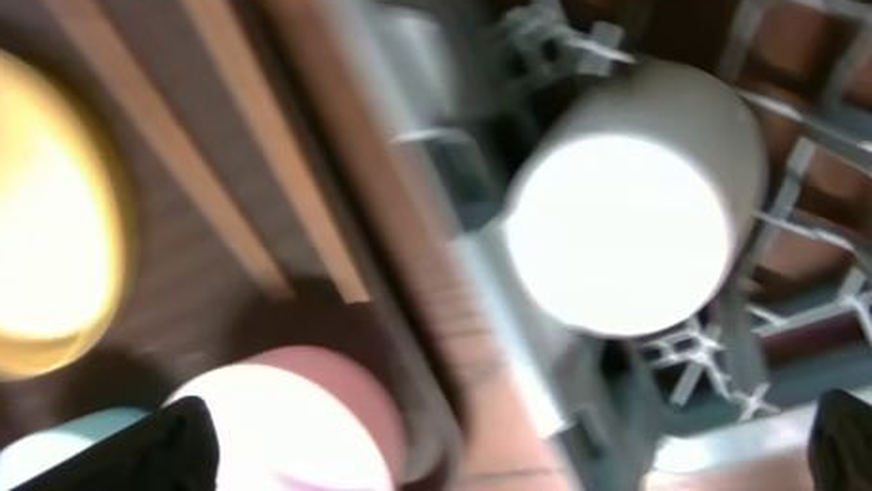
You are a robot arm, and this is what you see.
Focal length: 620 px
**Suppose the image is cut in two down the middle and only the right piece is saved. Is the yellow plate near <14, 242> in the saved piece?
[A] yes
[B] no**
[B] no

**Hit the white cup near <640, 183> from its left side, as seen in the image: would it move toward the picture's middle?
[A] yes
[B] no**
[B] no

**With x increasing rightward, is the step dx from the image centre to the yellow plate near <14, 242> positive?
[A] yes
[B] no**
[B] no

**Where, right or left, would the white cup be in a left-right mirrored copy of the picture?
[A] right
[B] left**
[B] left

